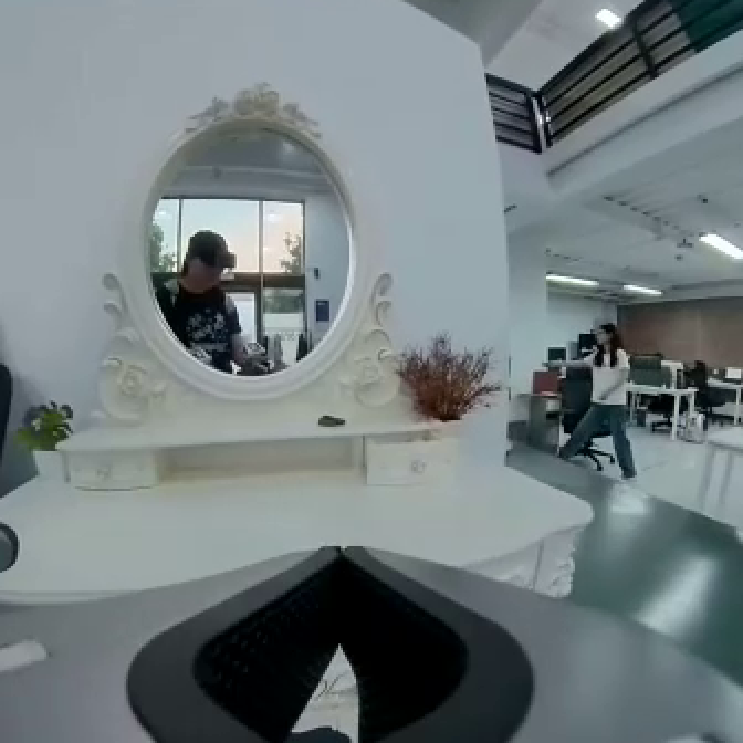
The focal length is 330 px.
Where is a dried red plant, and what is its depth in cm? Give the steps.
Location: (450, 381)
Edges: (412, 393), (489, 358)
Apparent size = √((489 − 412)² + (393 − 358)²) = 85 px
Real size ≈ 19.3 cm
Depth = focal length × real size / apparent size = 330 × 19.3 / 85 = 74.9 cm
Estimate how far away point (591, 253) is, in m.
3.719
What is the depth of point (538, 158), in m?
2.419
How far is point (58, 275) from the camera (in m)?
0.560
